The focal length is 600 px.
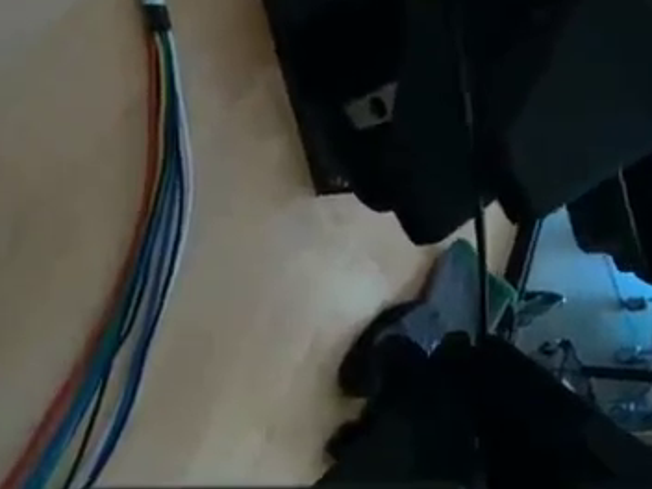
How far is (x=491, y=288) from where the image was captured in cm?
50.8

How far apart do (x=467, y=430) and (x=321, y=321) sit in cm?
33.3

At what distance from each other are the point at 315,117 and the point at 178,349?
174 mm

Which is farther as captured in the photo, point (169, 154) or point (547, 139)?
point (169, 154)

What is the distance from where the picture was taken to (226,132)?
0.344 meters

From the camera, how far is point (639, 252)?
16.1cm

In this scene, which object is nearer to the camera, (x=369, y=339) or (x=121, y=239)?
(x=121, y=239)

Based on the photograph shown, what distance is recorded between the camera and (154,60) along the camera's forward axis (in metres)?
0.311

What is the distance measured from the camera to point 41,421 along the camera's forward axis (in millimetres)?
263

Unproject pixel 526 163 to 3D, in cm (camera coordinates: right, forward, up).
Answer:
(2.5, 7.3, 1.0)

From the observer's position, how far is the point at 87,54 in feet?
0.934

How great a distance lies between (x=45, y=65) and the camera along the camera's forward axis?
270 millimetres

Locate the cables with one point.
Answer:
[162, 193]

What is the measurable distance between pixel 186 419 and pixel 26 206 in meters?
0.127

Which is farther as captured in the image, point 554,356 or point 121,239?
point 554,356

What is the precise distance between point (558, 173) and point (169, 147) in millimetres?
265

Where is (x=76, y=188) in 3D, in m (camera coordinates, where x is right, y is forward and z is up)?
(-0.106, 0.278, 0.024)

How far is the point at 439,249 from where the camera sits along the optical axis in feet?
1.703
